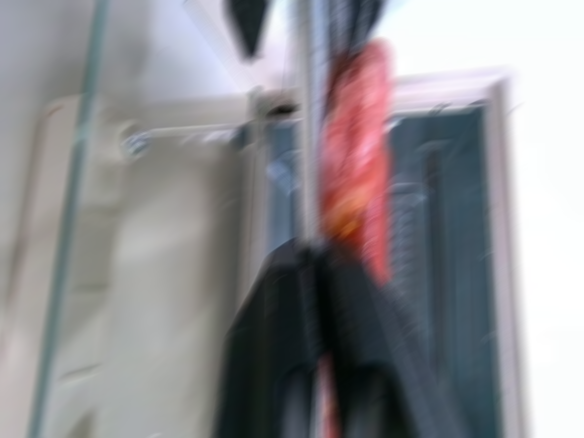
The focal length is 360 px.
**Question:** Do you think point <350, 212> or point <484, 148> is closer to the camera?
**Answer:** Point <350, 212>.

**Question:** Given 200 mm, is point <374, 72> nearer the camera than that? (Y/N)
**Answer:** Y.

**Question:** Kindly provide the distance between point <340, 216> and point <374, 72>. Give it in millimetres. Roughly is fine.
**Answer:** ~52 mm.

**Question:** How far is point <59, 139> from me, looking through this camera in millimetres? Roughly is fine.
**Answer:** ~156 mm.

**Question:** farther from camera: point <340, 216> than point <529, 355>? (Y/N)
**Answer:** N.

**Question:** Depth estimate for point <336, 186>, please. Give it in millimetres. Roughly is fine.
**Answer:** ~90 mm.

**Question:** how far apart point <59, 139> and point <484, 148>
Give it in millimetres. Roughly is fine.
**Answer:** ~251 mm.

